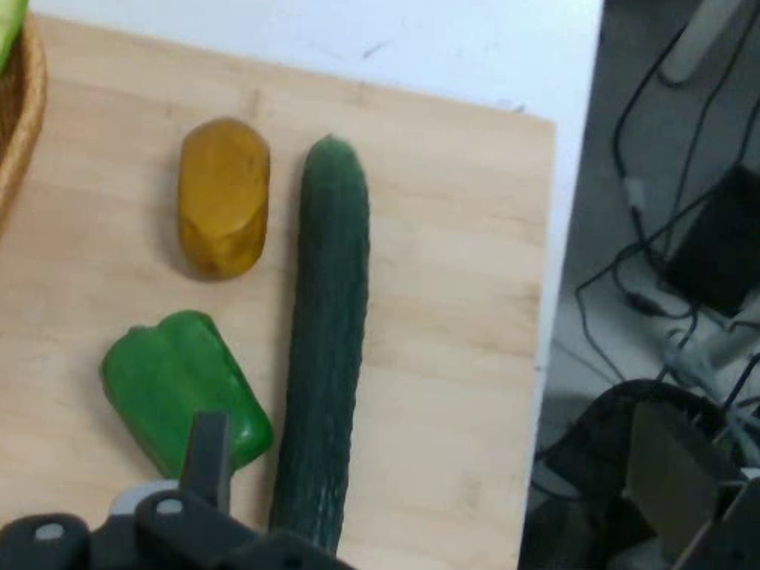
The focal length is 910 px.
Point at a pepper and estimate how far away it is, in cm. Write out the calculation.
Location: (178, 389)
Edge pixels: (130, 430), (239, 368)
Apparent span = sqrt((239 - 130)^2 + (430 - 368)^2) = 125 px
Actual span ≈ 5.9 cm
Distance from the camera = focal length * actual span / apparent span = 910 * 5.9 / 125 = 43.0 cm
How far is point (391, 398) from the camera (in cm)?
49.8
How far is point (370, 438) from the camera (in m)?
0.489
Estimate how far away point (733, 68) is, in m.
1.408
